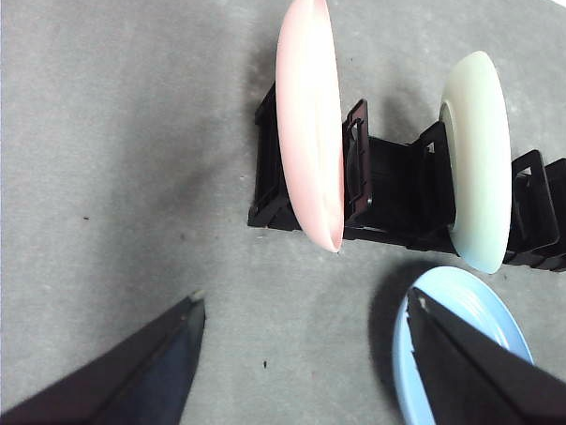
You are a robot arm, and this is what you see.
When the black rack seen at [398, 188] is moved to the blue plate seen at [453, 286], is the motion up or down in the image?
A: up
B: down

B

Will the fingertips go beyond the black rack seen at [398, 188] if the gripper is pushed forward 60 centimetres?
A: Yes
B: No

A

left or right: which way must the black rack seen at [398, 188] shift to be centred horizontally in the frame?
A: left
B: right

A

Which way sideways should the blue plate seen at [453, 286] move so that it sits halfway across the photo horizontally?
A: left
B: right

A

